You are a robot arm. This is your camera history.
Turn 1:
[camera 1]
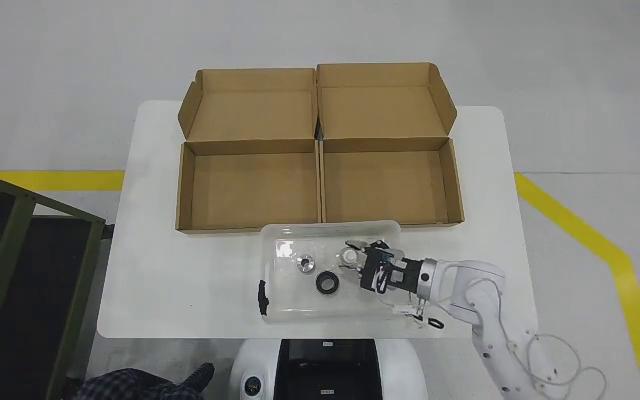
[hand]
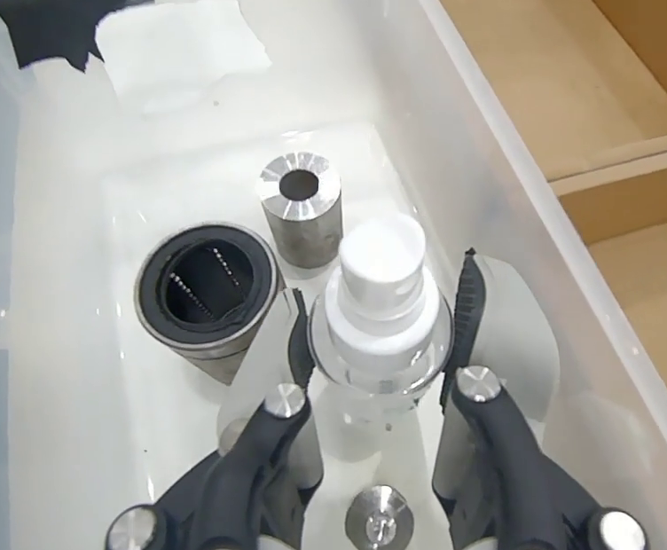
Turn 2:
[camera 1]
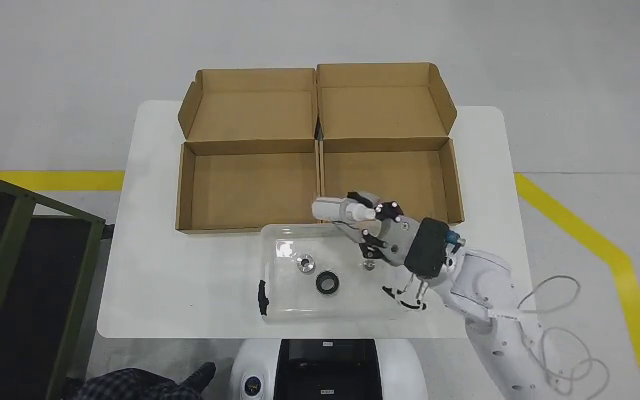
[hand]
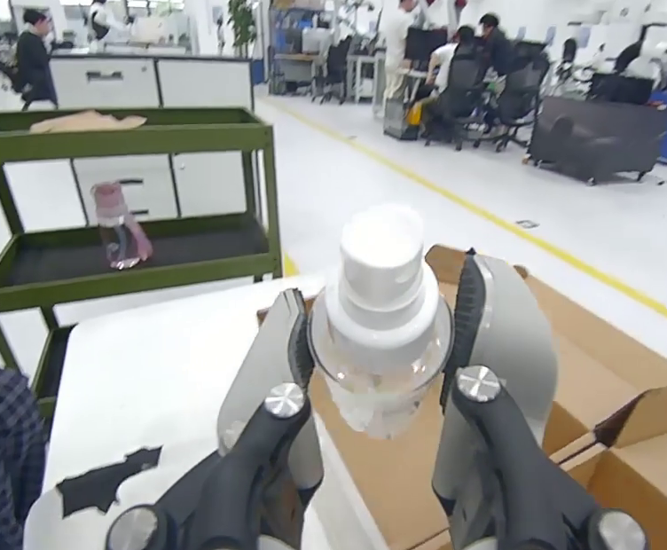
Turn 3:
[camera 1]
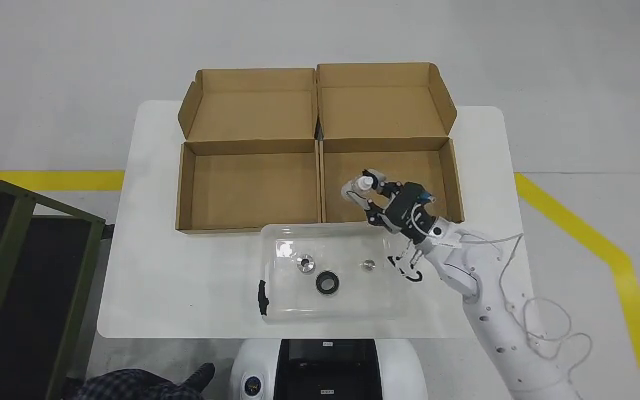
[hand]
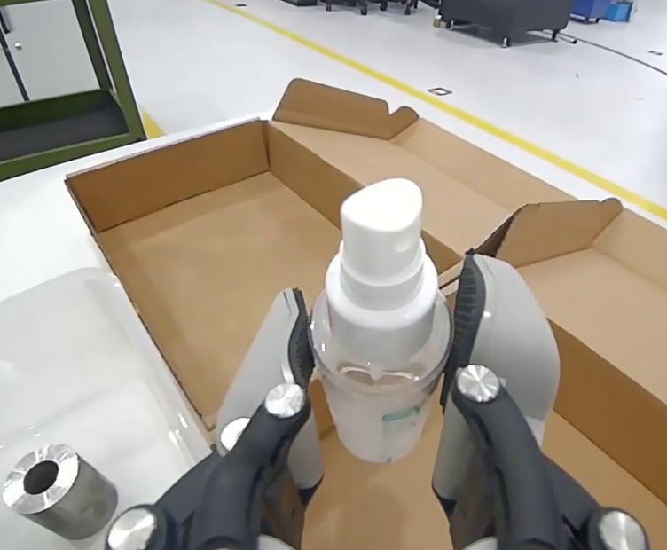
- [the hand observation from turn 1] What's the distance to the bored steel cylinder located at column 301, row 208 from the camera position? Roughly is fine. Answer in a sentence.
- The depth at the bored steel cylinder located at column 301, row 208 is 19 centimetres.
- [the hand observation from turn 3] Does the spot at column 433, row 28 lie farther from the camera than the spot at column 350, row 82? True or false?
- True.
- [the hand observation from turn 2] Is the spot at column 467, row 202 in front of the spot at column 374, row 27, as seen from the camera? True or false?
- True.
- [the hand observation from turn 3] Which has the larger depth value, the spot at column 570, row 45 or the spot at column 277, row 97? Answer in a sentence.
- When the spot at column 570, row 45 and the spot at column 277, row 97 are compared by camera distance, the farther is the spot at column 570, row 45.
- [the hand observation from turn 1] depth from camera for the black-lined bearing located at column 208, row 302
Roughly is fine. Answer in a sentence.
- The distance between the lens and the black-lined bearing located at column 208, row 302 is 20 centimetres.
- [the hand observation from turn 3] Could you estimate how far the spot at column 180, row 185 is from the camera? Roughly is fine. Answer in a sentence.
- The depth of the spot at column 180, row 185 is 49 centimetres.
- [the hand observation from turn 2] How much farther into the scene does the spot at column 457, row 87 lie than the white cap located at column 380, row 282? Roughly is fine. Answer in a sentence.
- Depth-wise, the spot at column 457, row 87 exceeds the white cap located at column 380, row 282 by 344 centimetres.
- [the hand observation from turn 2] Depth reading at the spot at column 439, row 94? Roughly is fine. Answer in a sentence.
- The spot at column 439, row 94 has a depth from the camera of 360 centimetres.
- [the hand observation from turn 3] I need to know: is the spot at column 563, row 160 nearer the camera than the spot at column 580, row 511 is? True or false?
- False.
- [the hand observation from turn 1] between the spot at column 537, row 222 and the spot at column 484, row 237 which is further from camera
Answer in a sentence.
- From the camera's viewpoint, the farther of the spot at column 537, row 222 and the spot at column 484, row 237 is the spot at column 484, row 237.
